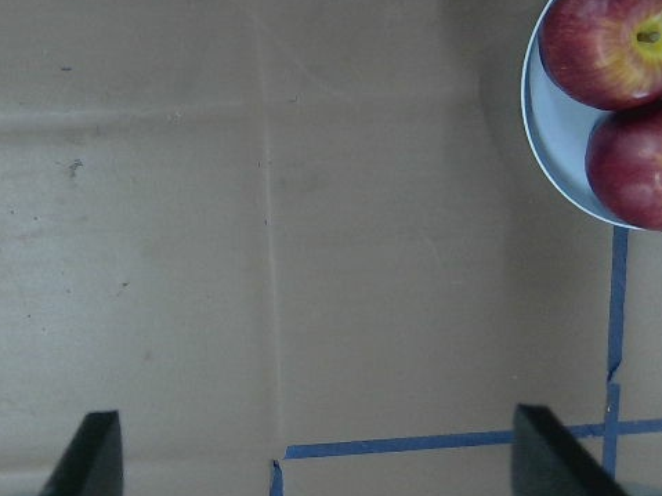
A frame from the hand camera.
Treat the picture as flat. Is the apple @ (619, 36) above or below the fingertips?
Above.
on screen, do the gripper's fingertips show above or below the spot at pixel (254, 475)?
Above.
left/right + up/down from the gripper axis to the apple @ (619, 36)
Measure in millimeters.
Right by 170 mm / up by 121 mm.
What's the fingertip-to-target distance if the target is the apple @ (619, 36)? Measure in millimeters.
279 mm.
